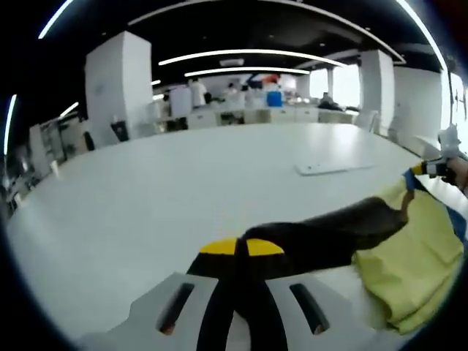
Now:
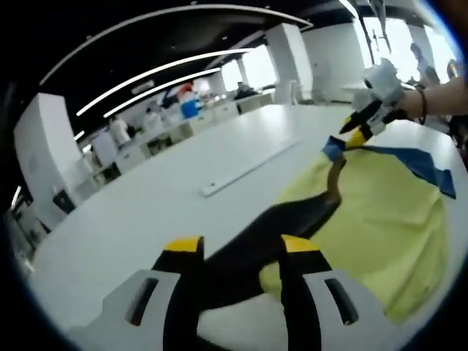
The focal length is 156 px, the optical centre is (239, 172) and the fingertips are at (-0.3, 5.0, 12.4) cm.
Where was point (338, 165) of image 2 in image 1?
[408, 196]
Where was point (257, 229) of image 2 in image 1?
[358, 211]
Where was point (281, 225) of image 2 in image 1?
[373, 216]
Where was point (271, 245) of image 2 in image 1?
[367, 227]
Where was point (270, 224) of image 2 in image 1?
[370, 210]
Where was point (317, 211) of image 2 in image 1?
[394, 219]
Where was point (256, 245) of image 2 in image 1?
[354, 222]
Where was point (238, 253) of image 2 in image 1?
[339, 224]
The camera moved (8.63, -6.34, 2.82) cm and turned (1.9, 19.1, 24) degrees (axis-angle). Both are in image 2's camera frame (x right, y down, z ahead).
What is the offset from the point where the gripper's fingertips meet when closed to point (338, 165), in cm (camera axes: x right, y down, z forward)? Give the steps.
Same point in image 1: (408, 196)
Lens distortion: too large to triangulate
Estimated depth ≈ 24.9 cm
Right of the camera ≈ 18.4 cm
Down from the camera ≈ -1.3 cm
From the fingertips = (right, down, depth) - fingertips = (18.4, -1.3, 24.9) - (-0.3, 5.0, 12.4) = (18.7, -6.3, 12.5) cm
Between the fingers? no
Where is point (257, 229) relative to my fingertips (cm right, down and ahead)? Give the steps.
Same point in image 1: (358, 211)
Lens distortion: too large to triangulate
Estimated depth ≈ 17.4 cm
Right of the camera ≈ 2.2 cm
Down from the camera ≈ 6.8 cm
From the fingertips = (right, down, depth) - fingertips = (2.2, 6.8, 17.4) - (-0.3, 5.0, 12.4) = (2.5, 1.8, 5.0) cm
Between the fingers? no
